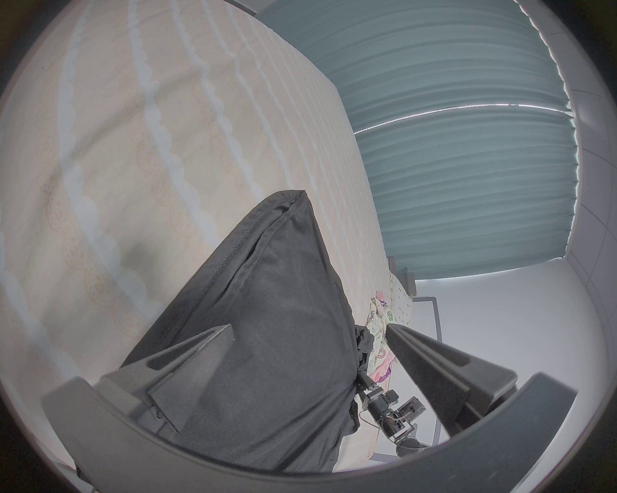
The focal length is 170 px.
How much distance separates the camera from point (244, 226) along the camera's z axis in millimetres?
160

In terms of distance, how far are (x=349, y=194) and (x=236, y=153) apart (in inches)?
17.76

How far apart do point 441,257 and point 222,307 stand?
2.040 m

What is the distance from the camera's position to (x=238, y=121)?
0.545 feet

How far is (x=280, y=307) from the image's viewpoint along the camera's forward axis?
18.0 cm

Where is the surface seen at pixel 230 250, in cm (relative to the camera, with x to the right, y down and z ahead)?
(-6.7, 0.3, 13.7)

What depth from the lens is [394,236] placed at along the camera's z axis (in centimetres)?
162.1

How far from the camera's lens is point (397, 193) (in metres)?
1.368

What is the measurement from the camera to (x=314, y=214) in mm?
306

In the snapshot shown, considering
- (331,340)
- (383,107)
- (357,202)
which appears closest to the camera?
(331,340)

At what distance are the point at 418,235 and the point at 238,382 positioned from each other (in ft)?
6.020

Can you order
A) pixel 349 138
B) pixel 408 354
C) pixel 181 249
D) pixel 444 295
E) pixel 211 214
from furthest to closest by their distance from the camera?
pixel 444 295 → pixel 349 138 → pixel 211 214 → pixel 181 249 → pixel 408 354

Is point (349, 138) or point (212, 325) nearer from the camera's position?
point (212, 325)

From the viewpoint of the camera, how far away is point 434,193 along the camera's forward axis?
3.984ft

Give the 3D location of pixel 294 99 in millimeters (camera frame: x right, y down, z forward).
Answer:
(-30, -334, 301)

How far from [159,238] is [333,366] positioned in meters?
0.343

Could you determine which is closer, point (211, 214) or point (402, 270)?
point (211, 214)

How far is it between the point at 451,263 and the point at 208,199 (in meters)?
2.133

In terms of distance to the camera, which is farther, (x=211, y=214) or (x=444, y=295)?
(x=444, y=295)

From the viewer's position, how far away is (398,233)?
1588 millimetres

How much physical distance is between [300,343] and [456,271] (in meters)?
2.093

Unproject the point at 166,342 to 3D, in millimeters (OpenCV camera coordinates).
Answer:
(-96, 65, 83)

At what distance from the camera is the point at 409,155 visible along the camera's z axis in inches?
44.90
